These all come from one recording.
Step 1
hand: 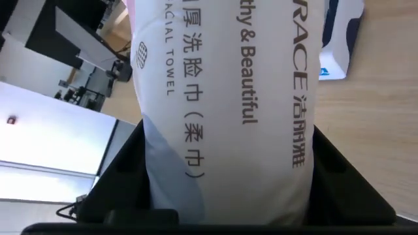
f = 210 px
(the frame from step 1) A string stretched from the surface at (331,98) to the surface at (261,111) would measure 26 cm.
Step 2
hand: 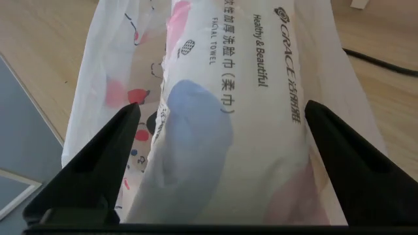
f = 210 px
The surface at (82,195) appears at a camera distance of 7 cm.
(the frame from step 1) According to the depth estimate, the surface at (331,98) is 28 cm from the camera.
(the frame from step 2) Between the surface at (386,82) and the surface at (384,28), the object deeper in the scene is the surface at (384,28).
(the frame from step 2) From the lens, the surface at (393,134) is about 21 cm away.
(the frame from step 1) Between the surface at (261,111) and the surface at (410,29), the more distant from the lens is the surface at (410,29).
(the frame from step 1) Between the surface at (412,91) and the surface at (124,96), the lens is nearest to the surface at (412,91).
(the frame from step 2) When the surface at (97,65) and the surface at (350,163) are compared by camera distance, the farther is the surface at (97,65).
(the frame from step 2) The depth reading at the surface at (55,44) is 40 cm.
